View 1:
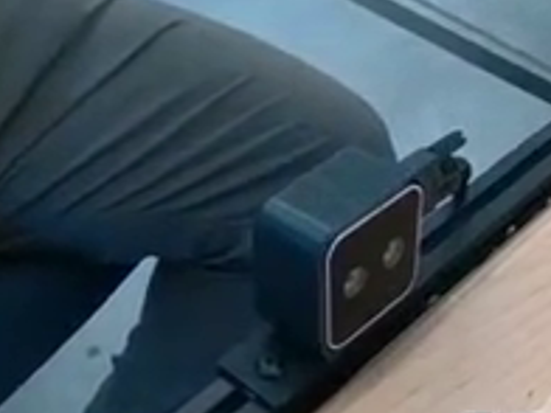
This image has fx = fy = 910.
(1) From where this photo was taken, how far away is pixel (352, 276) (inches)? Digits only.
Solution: 10.2
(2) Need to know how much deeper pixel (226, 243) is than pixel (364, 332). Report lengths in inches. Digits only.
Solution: 10.6
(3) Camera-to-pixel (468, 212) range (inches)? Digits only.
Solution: 13.2
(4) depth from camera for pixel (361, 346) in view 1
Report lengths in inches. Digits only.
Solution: 11.0
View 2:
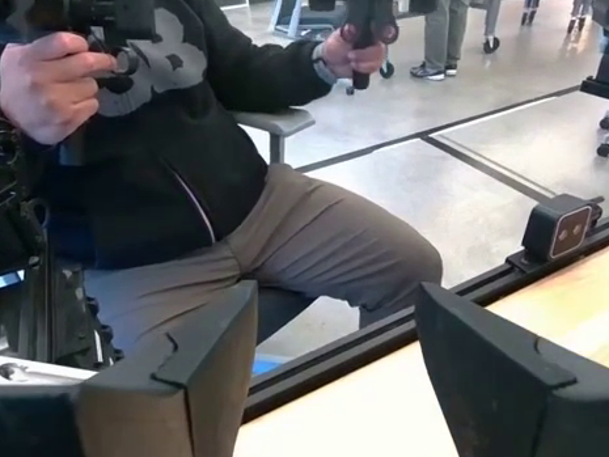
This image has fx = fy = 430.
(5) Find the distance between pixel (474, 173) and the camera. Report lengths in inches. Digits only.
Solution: 82.2
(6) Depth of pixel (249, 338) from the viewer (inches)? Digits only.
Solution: 3.7
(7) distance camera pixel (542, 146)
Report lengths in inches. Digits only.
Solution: 90.1
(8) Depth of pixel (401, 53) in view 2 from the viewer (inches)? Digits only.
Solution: 146.1
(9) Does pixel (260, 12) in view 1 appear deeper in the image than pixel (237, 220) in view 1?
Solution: yes
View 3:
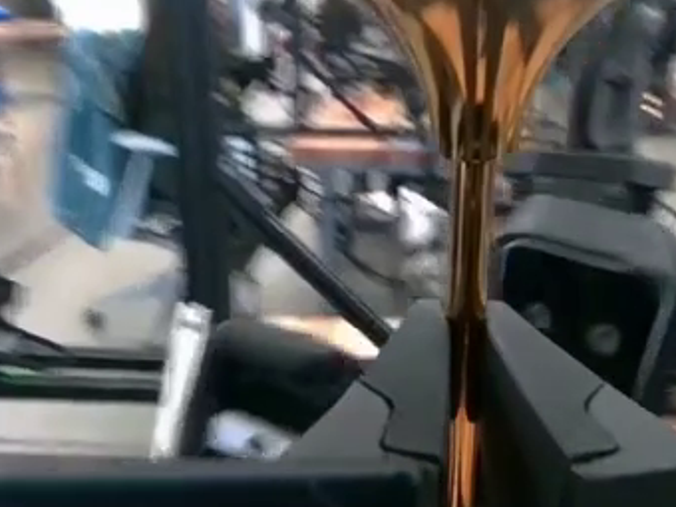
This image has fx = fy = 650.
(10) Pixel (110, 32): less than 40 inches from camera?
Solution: no
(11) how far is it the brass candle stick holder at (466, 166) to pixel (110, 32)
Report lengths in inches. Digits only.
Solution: 90.7
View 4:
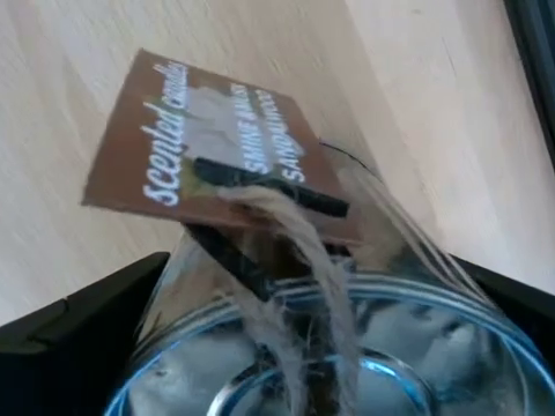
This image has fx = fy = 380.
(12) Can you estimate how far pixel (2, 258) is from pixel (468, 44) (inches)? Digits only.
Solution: 15.3
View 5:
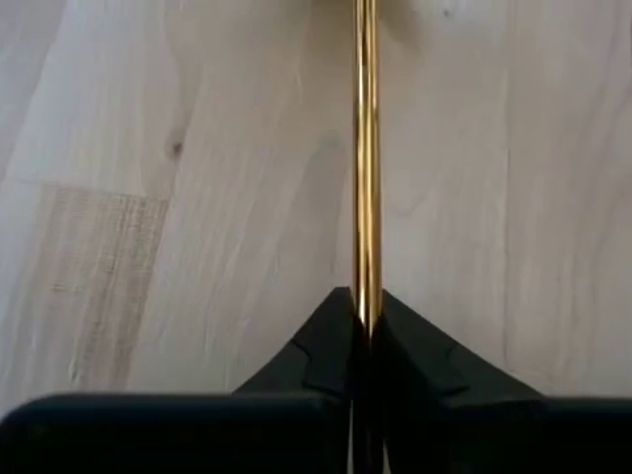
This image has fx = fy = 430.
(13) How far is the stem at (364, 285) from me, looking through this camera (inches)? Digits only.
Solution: 4.0
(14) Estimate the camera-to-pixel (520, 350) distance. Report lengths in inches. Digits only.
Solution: 4.2
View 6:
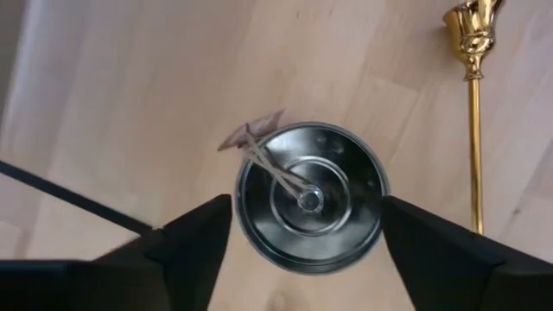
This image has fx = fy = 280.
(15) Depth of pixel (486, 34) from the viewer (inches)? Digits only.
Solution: 7.0
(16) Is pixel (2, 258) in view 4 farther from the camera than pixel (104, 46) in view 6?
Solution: yes
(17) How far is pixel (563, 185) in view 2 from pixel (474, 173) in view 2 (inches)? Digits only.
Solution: 15.4
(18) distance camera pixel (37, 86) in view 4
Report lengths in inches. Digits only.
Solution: 10.2
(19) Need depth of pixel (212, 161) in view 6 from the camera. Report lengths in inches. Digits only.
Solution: 9.2
